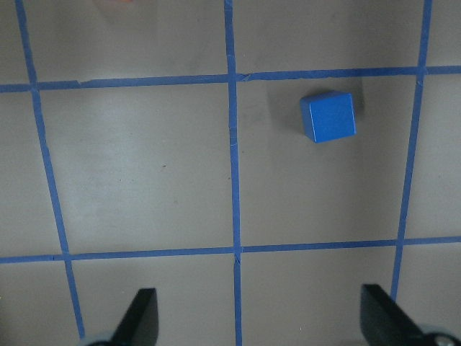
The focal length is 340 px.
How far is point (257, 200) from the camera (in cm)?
46.3
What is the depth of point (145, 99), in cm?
42.1
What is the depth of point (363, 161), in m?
0.450
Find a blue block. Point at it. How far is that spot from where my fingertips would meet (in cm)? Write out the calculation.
Where the fingertips would meet: pixel (256, 293), depth ≈ 16.0 cm
Blue block: pixel (327, 112), depth ≈ 38.1 cm
Ahead = object depth − fingertip depth = 38.1 − 16.0 = 22.1 cm
Right of the fingertips ≈ 9.7 cm
Down from the fingertips ≈ -12.7 cm
Straight-line distance = √(ahead² + right² + down²) = √(22.1² + 9.7² + (-12.7)²) = 27.3 cm
